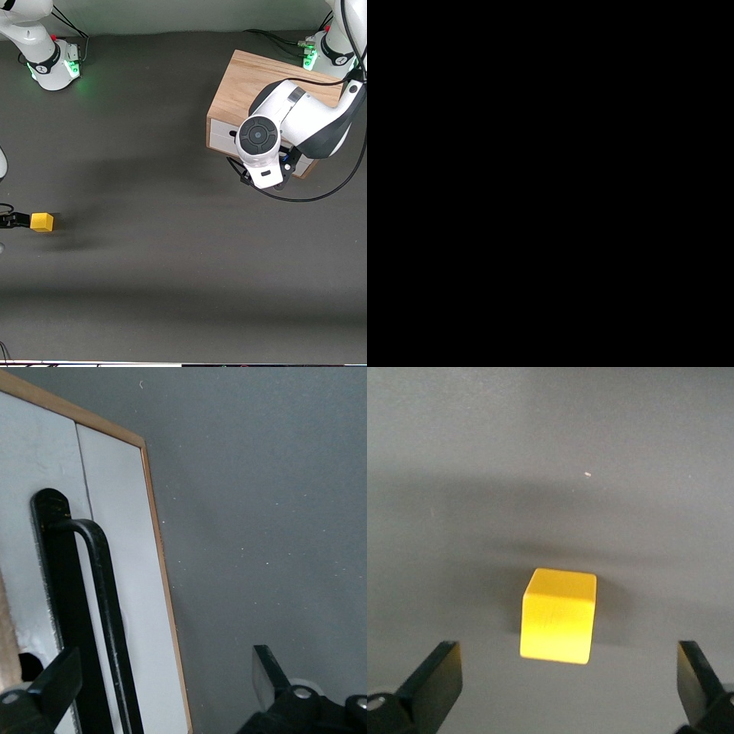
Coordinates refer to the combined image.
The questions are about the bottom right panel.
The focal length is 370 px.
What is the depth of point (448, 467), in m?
0.28
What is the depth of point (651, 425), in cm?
26.9
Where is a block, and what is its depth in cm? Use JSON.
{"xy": [557, 615], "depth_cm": 25.1}
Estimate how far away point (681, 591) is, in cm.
29.8
